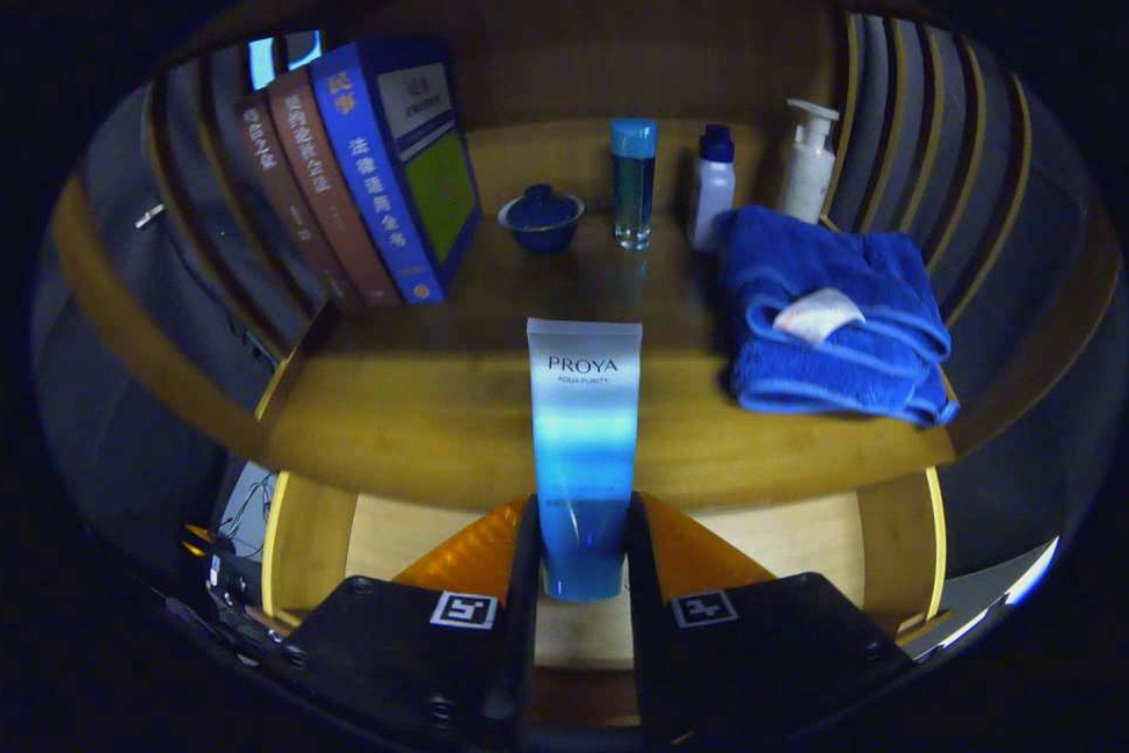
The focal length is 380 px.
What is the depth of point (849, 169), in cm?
30.1
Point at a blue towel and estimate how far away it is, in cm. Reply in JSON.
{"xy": [869, 371], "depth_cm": 18.5}
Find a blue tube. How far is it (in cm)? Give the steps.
Position in the image: (585, 354)
Endpoints: (535, 458), (633, 462)
Size in pixels = √((633 - 535)² + (462 - 458)²) = 98 px
Real size ≈ 3.1 cm
Depth = focal length × real size / size in pixels = 380 × 3.1 / 98 = 12.0 cm
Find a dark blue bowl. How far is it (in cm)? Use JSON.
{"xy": [538, 238], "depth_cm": 32.3}
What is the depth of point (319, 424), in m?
0.242
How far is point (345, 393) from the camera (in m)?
0.262
